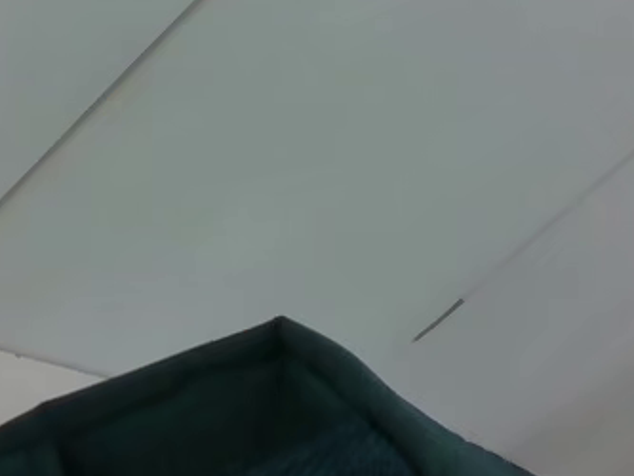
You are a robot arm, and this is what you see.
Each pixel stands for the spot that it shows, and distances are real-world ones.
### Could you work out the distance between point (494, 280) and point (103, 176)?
Roughly 14.2 inches

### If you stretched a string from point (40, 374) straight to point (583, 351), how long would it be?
Roughly 21.1 inches

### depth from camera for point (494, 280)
Roughly 31.6 inches

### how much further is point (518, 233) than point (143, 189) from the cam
Roughly 9.0 inches

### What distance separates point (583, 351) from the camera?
Roughly 38.8 inches

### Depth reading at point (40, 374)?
Roughly 23.2 inches

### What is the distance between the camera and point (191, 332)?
Roughly 25.7 inches

